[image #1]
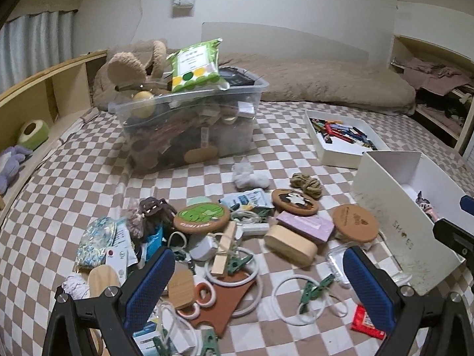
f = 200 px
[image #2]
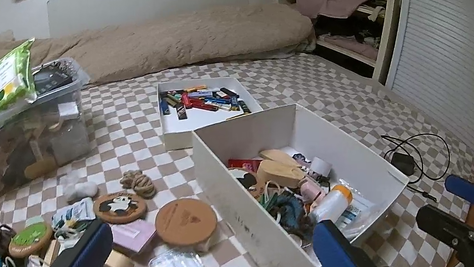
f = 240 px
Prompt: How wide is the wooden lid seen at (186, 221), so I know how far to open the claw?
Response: 9.7 centimeters

